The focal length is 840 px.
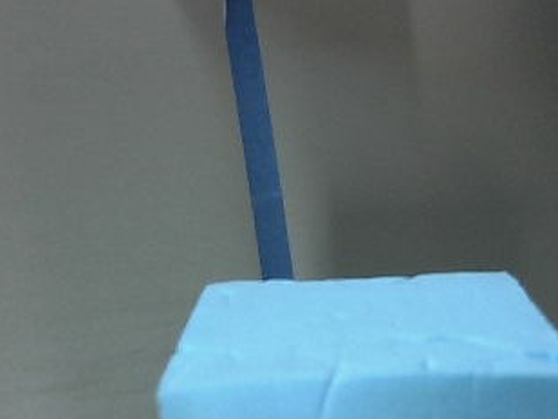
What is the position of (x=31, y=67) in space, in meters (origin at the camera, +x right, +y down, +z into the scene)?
(-0.078, -0.045, 0.270)

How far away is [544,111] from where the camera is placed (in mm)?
256

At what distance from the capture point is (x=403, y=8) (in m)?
0.260

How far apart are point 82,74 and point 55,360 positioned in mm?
91

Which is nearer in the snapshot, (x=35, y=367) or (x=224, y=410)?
(x=224, y=410)

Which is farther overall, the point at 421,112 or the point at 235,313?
the point at 421,112

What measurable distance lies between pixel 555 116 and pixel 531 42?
24mm

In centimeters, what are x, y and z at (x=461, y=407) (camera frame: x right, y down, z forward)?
(2.6, 2.8, 11.7)

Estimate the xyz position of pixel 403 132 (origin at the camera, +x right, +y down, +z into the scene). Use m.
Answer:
(0.039, -0.024, 0.259)

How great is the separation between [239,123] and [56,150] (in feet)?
0.193

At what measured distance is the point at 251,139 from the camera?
26.3 cm

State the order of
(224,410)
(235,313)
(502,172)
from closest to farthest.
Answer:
(224,410)
(235,313)
(502,172)

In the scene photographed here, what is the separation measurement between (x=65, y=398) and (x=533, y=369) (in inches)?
7.32

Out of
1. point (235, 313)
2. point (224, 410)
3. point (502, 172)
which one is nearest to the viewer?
point (224, 410)

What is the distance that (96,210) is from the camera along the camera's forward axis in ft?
0.876

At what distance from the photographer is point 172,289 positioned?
10.40 inches

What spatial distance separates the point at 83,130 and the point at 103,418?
91mm

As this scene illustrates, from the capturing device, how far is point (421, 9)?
0.853 feet

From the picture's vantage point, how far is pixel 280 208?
262 mm

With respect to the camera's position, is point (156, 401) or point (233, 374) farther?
point (156, 401)

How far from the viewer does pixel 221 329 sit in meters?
0.136

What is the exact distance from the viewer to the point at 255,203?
263 mm

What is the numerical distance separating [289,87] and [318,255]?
0.175 feet
